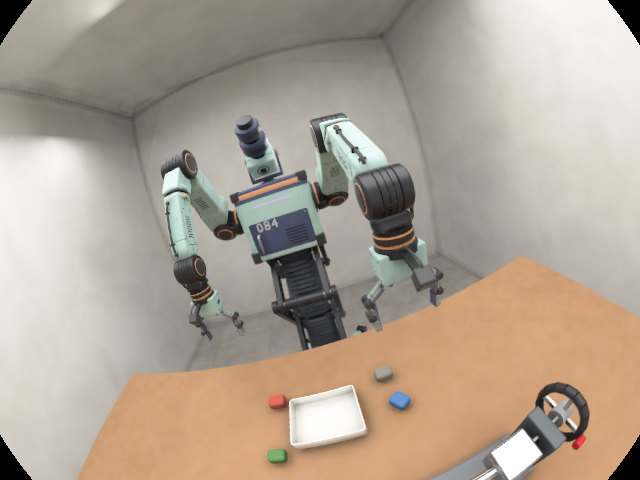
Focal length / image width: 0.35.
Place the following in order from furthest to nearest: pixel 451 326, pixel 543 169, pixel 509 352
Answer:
pixel 543 169 → pixel 451 326 → pixel 509 352

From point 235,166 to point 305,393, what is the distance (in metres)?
2.07

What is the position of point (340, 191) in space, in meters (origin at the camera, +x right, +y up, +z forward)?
(0.073, 0.174, 0.795)

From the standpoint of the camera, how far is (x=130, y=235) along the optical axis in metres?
1.56

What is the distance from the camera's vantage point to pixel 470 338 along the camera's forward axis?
0.48m

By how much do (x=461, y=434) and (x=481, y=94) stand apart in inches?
73.14

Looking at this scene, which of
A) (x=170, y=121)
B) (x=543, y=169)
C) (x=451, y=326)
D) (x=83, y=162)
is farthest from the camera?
(x=170, y=121)

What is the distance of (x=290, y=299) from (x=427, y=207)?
2.14 meters

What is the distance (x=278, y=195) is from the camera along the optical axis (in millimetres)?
767

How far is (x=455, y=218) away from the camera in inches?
79.34

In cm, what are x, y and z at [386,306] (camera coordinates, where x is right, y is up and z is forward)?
(61.3, -61.3, 195.8)

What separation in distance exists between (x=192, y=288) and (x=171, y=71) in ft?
7.04

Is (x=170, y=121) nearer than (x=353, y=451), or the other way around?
(x=353, y=451)

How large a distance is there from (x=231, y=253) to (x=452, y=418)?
2.32 meters

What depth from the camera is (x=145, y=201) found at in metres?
1.89

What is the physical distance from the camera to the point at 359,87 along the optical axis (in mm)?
1949

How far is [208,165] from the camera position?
199.8cm

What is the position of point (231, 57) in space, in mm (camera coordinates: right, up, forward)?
(-866, 1786, 1581)

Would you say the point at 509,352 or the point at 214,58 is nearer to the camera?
the point at 509,352

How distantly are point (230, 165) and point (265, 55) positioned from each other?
124.9cm

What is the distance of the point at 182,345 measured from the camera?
71.60 inches

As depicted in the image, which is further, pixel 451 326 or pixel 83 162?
pixel 83 162

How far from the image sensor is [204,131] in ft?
6.22
